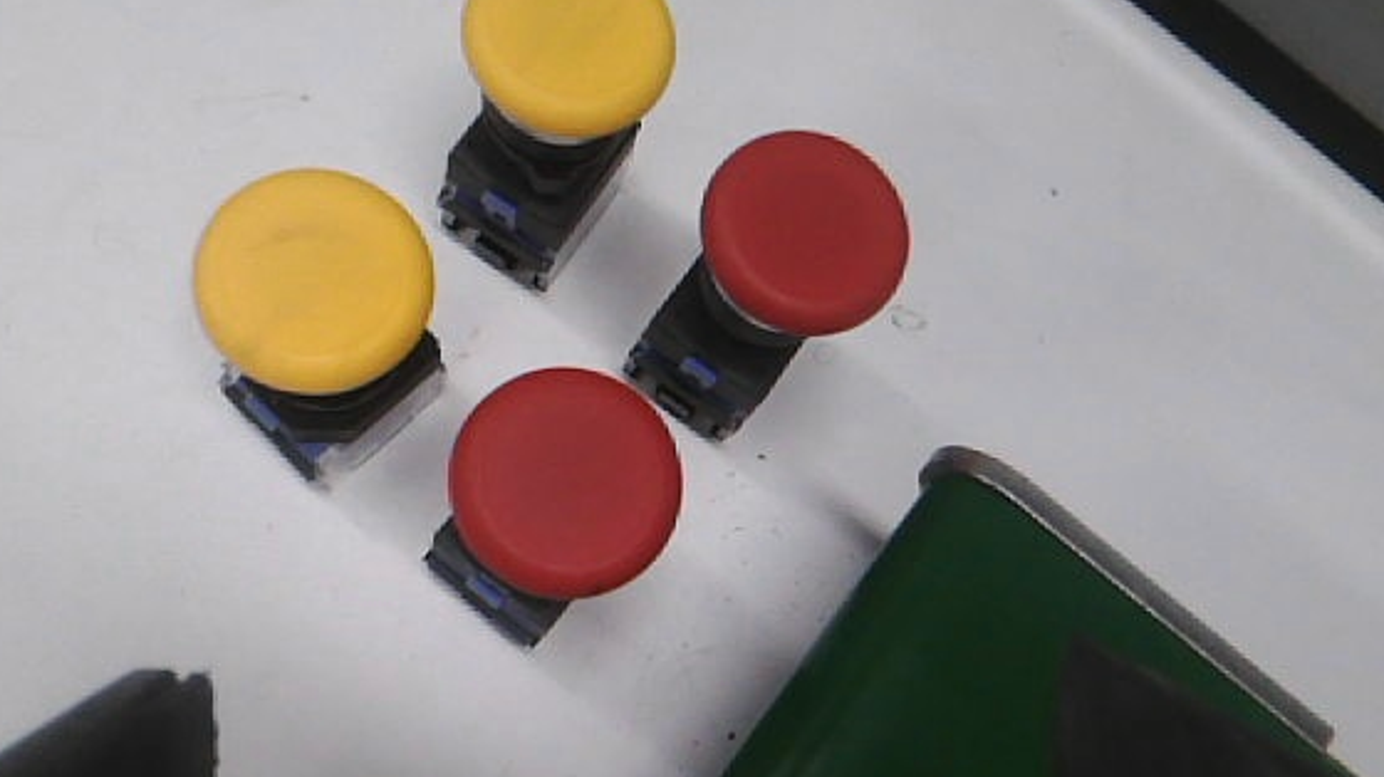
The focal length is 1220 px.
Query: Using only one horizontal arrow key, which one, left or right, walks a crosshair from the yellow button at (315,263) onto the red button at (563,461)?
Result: Right
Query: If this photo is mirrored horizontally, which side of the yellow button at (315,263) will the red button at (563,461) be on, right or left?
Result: Left
